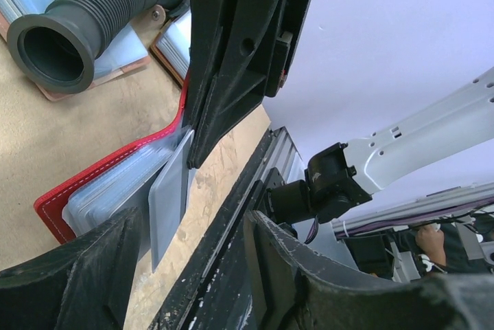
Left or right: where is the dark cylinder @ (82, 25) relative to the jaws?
left
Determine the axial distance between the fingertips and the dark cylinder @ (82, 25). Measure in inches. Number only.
4.8
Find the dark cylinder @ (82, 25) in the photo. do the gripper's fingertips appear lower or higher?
lower
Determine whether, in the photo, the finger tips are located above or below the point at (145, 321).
above
